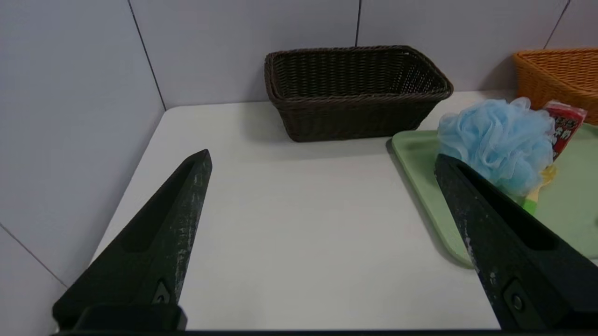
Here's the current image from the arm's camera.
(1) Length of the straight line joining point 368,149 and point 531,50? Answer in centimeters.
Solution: Roughly 44.0 centimeters in a straight line.
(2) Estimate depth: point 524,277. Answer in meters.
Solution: About 0.073 meters.
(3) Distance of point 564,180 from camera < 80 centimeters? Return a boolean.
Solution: True
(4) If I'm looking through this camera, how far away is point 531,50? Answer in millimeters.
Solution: It's about 623 millimeters away.
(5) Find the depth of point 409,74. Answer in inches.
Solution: That's 22.7 inches.
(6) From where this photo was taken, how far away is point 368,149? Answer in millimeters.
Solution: It's 513 millimeters away.
